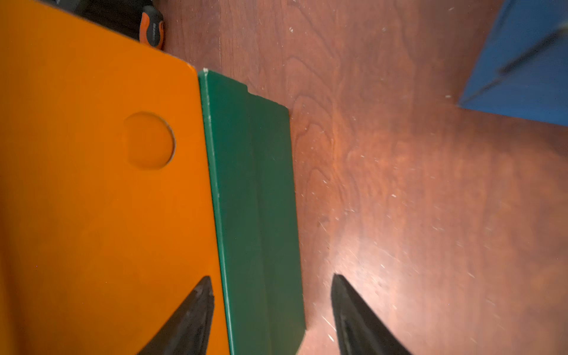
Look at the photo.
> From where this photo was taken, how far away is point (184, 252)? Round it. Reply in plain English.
The depth at point (184, 252) is 10 centimetres.
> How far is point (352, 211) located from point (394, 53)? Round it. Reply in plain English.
Measured in 3D, the distance from point (352, 211) to point (394, 53) is 13 centimetres.
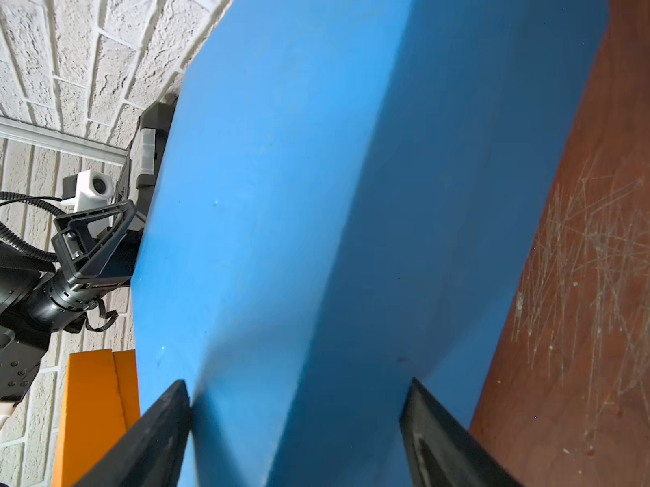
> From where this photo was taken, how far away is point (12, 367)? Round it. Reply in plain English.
The depth at point (12, 367) is 28 centimetres.
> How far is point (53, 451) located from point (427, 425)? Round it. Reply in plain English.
Measured in 3D, the distance from point (53, 451) to point (427, 425) is 100 centimetres.
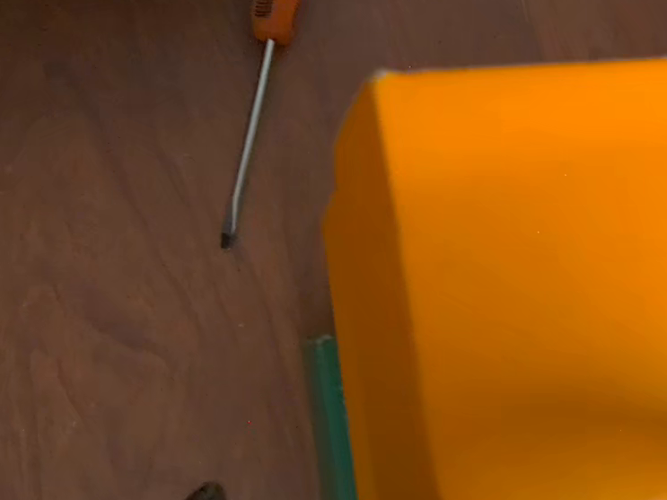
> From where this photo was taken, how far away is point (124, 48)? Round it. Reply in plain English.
The depth at point (124, 48) is 32 centimetres.
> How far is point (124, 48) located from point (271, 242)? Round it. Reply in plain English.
Measured in 3D, the distance from point (124, 48) to point (271, 242) is 11 centimetres.
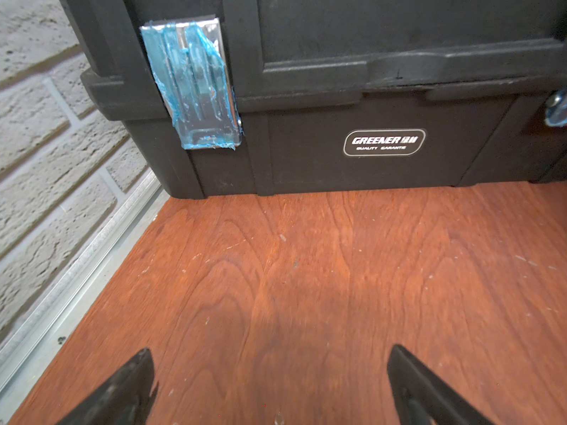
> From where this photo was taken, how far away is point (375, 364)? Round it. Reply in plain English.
The depth at point (375, 364) is 14 centimetres.
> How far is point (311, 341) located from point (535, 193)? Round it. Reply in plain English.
Measured in 3D, the distance from point (311, 341) to point (535, 193) is 23 centimetres.
